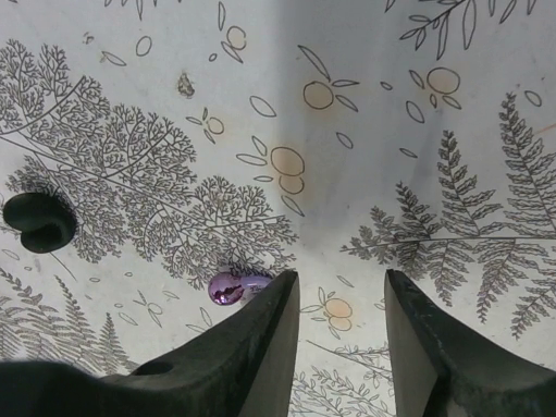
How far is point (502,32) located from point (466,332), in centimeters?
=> 6.8
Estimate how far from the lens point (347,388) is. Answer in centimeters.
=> 19.4
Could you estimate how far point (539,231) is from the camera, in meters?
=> 0.124
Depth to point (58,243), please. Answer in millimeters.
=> 200
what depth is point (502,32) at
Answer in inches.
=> 4.1
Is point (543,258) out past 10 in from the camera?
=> no
